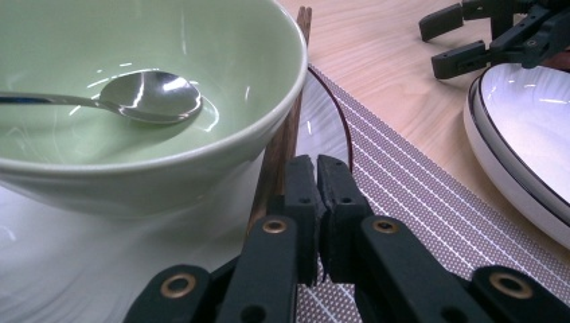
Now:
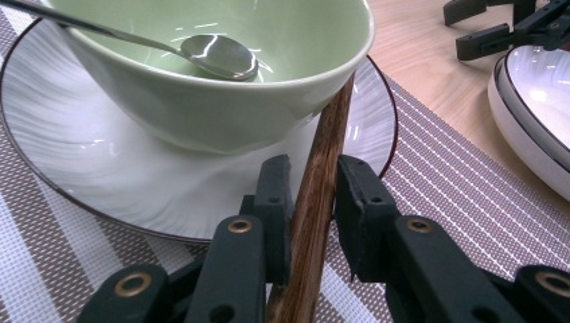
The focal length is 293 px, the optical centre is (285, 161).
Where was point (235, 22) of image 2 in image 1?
[176, 55]
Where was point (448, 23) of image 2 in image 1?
[425, 38]
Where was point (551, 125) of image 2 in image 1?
[534, 148]
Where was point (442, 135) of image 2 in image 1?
[414, 166]
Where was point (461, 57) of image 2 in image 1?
[438, 75]
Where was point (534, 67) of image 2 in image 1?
[512, 87]
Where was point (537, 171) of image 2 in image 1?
[516, 206]
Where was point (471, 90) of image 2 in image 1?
[448, 112]
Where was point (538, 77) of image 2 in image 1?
[518, 96]
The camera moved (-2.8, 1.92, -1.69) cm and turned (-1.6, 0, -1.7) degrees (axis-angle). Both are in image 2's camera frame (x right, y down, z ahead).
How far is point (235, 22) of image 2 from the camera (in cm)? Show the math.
In image 1: (176, 55)
Lens distortion: small
Without the rotation = (176, 55) rotated by (1.6, 0, 1.7) degrees = (178, 42)
Disparity in x = 178 − 235 = -57 px
Pixels from centre = 178 − 285 = -107 px
Depth = (focal length × move right − pixels from centre × move ahead) ÷ disparity = (293 × (-2.8) − (-107) × (-1.69)) ÷ (-57) = (-820.4 − 180.83) ÷ (-57) = -1001.23 ÷ (-57) = 17.6 cm
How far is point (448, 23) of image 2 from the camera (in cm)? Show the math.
In image 1: (425, 38)
Lens distortion: small
Without the rotation = (425, 38) rotated by (1.6, 0, 1.7) degrees = (430, 33)
Disparity in x = 430 − 448 = -18 px
Pixels from centre = 430 − 285 = 145 px
Depth = (focal length × move right − pixels from centre × move ahead) ÷ disparity = (293 × (-2.8) − 145 × (-1.69)) ÷ (-18) = (-820.4 − (-245.05)) ÷ (-18) = -575.35 ÷ (-18) = 32.0 cm
